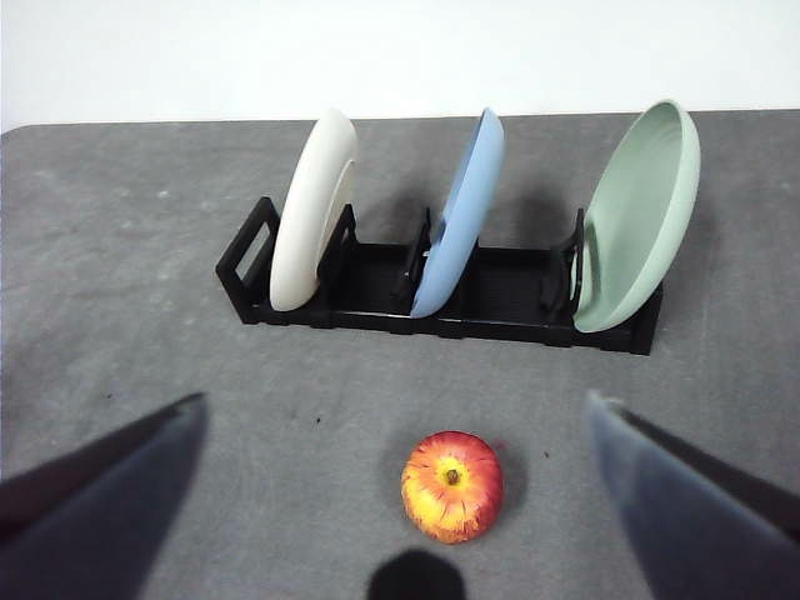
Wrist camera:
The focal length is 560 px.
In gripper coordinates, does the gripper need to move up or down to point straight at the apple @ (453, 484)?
down
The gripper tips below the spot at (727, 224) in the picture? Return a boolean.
true
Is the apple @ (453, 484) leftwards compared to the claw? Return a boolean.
false
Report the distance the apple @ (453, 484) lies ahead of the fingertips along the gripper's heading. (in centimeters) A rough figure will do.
roughly 19 cm
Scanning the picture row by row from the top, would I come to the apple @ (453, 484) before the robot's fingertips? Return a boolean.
false
